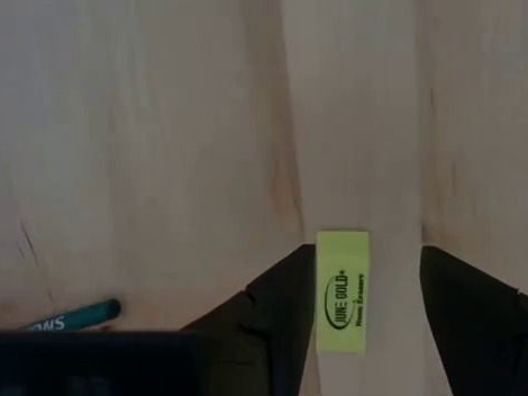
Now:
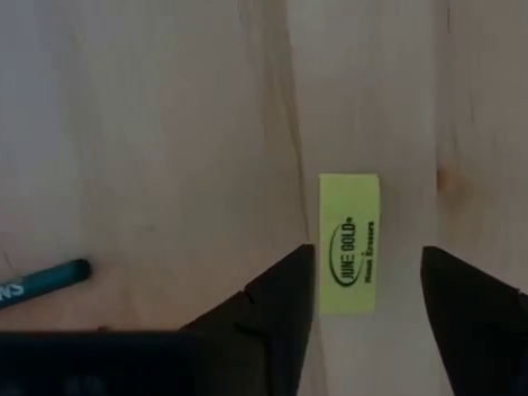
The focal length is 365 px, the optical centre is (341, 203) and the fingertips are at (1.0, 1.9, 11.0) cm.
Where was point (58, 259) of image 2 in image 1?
[95, 299]
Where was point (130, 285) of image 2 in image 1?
[153, 319]
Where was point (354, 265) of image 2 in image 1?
[347, 311]
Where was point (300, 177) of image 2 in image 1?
[301, 233]
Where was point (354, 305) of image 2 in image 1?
[347, 345]
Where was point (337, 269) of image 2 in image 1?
[331, 314]
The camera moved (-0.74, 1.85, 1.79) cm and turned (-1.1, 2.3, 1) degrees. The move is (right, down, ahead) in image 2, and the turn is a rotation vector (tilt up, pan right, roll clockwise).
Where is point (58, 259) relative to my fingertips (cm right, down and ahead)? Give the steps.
In image 1: (95, 299)
Lens distortion: small
Corrected for the turn = (95, 299) rotated by (1.1, -2.3, -1) degrees = (76, 299)
Parallax in y = 299 − 259 = 40 px
Pixels from centre = 299 − 203 = 96 px
Depth = (focal length × move down − pixels from centre × move ahead) ÷ parallax = (365 × 1.85 − 96 × 1.79) ÷ 40 = (675.25 − 171.84) ÷ 40 = 503.41 ÷ 40 = 12.6 cm
Right of the camera = (x − centre x) × depth ÷ focal length = (58 − 341) × 12.6 ÷ 365 = -9.8 cm
Down from the camera = (y − centre y) × depth ÷ focal length = (259 − 203) × 12.6 ÷ 365 = 1.9 cm
From the fingertips = (right, down, depth) − fingertips = (-9.8, 1.9, 12.6) − (1.0, 1.9, 11.0) = (-10.8, 0.0, 1.6) cm
Between the fingers? no
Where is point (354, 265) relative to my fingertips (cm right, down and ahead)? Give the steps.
In image 1: (347, 311)
Lens distortion: small
Corrected for the turn = (347, 311) rotated by (1.1, -2.3, -1) degrees = (334, 303)
Parallax in y = 303 − 265 = 38 px
Pixels from centre = 303 − 203 = 100 px
Depth = (focal length × move down − pixels from centre × move ahead) ÷ parallax = (365 × 1.85 − 100 × 1.79) ÷ 38 = (675.25 − 179) ÷ 38 = 496.25 ÷ 38 = 13.1 cm
Right of the camera = (x − centre x) × depth ÷ focal length = (354 − 341) × 13.1 ÷ 365 = 0.5 cm
Down from the camera = (y − centre y) × depth ÷ focal length = (265 − 203) × 13.1 ÷ 365 = 2.2 cm
From the fingertips = (right, down, depth) − fingertips = (0.5, 2.2, 13.1) − (1.0, 1.9, 11.0) = (-0.5, 0.3, 2.1) cm
Between the fingers? no
